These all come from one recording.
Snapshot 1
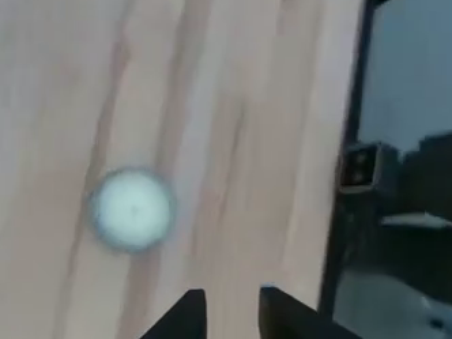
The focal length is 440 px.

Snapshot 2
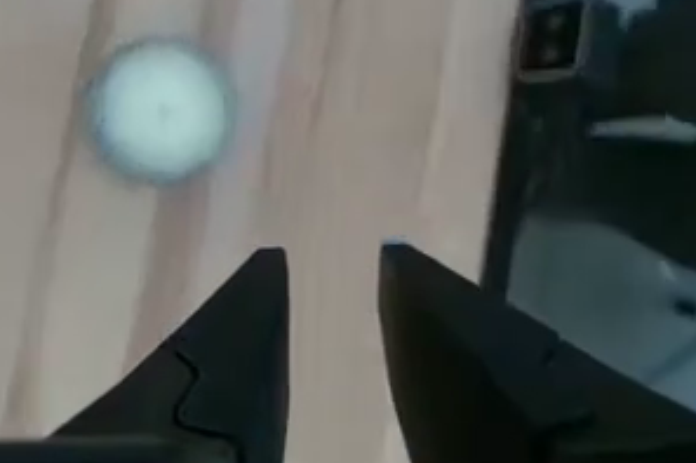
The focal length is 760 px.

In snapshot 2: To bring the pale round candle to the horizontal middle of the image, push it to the right.
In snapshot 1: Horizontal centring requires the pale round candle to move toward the right.
